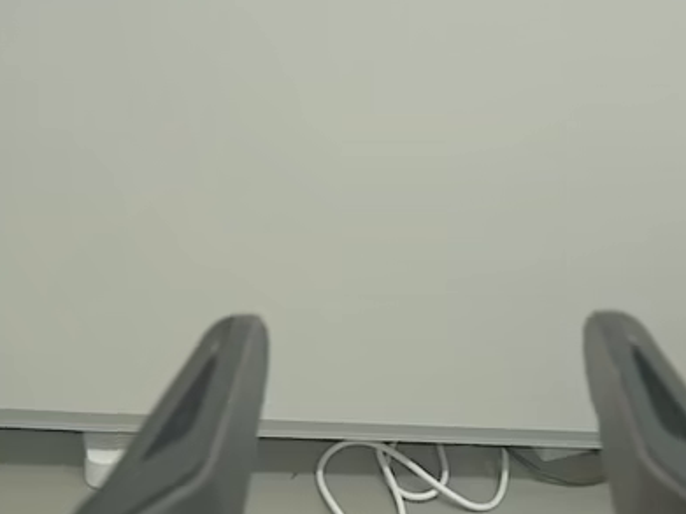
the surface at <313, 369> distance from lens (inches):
32
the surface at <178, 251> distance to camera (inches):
30
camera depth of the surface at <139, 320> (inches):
31
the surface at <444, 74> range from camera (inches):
27
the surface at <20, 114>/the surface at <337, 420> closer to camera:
surface at <20, 114>
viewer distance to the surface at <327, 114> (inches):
28
